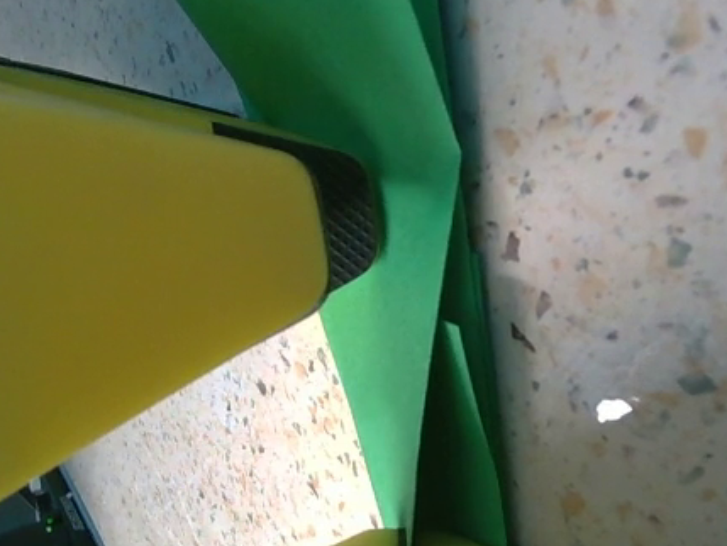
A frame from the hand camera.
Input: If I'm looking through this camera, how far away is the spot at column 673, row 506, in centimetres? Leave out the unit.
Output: 6.0
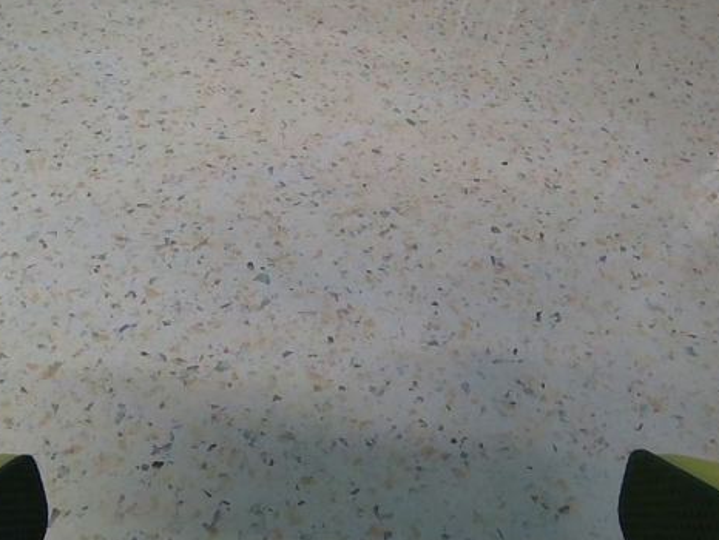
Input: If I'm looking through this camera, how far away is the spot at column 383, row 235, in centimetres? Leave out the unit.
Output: 22.4
